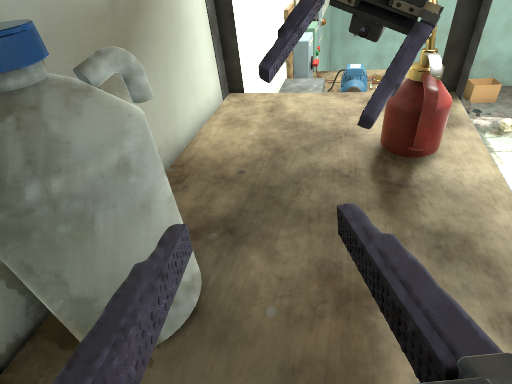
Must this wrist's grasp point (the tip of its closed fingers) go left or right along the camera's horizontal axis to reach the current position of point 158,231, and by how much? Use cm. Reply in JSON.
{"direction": "left", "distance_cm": 6.9}

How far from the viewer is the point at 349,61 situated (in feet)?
12.979

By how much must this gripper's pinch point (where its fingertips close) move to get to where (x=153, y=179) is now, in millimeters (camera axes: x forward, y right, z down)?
(31, -69, -27)

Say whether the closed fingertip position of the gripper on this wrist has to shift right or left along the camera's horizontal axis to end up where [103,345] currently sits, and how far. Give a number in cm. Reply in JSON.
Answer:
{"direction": "left", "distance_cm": 4.6}

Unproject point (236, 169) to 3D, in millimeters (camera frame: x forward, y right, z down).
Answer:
(447, -28, -32)

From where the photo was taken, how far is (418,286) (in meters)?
0.093

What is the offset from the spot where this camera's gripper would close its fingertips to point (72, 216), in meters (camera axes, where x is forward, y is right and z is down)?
(-0.007, -0.099, -0.007)

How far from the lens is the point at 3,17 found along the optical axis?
23.8 centimetres

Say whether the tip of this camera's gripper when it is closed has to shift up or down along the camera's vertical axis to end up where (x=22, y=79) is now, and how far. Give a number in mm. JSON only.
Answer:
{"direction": "up", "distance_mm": 76}

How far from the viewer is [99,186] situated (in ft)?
0.533

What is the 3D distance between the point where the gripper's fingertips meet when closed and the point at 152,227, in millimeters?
79

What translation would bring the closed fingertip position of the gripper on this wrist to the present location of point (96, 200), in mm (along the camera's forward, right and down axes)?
(-3, -88, -15)

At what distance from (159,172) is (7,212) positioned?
0.274ft

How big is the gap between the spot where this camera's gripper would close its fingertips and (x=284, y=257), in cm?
15.6

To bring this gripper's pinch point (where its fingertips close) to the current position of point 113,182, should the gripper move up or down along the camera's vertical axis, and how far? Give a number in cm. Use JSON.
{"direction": "up", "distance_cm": 2.5}

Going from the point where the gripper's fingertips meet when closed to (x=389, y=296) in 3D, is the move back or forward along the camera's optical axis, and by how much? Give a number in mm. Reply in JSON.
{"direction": "back", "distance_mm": 69}

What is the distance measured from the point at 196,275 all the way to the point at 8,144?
0.173 m

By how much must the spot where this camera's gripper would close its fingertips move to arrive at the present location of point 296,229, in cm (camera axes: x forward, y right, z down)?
(17.5, 4.1, 2.2)

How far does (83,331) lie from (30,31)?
19.2cm

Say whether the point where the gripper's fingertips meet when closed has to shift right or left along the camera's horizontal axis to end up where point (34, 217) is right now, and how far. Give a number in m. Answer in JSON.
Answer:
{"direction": "left", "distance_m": 0.113}
